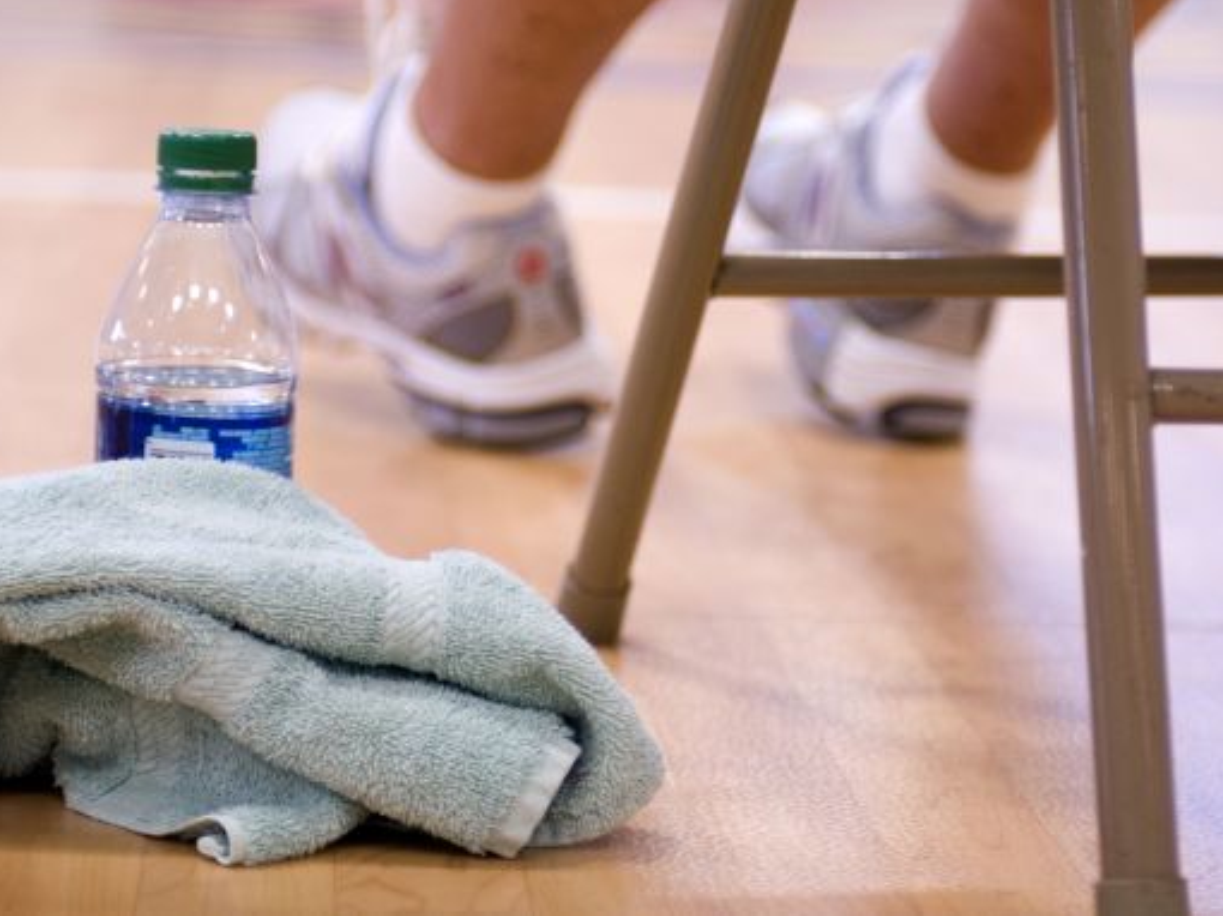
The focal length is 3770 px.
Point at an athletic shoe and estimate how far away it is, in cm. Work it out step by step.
Position in the image: (440, 303)
Edge pixels: (286, 101), (569, 437)
Apparent size = √((569 - 286)² + (437 - 101)²) = 439 px
True size ≈ 17.3 cm
Depth = focal length × true size / apparent size = 3770 × 17.3 / 439 = 148.6 cm
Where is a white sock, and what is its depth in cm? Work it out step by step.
Position in the image: (430, 178)
Edge pixels: (382, 128), (471, 219)
Apparent size = √((471 - 382)² + (219 - 128)²) = 127 px
True size ≈ 5.0 cm
Depth = focal length × true size / apparent size = 3770 × 5.0 / 127 = 148.4 cm
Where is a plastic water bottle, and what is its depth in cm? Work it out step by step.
Position in the image: (200, 322)
Edge pixels: (195, 456), (207, 130)
Apparent size = √((207 - 195)² + (456 - 130)²) = 326 px
True size ≈ 10.9 cm
Depth = focal length × true size / apparent size = 3770 × 10.9 / 326 = 126.1 cm
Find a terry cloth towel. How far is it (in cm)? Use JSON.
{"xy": [181, 670], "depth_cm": 105.6}
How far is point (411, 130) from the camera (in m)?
1.479
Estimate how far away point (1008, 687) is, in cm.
122.0
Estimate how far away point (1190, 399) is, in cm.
99.7
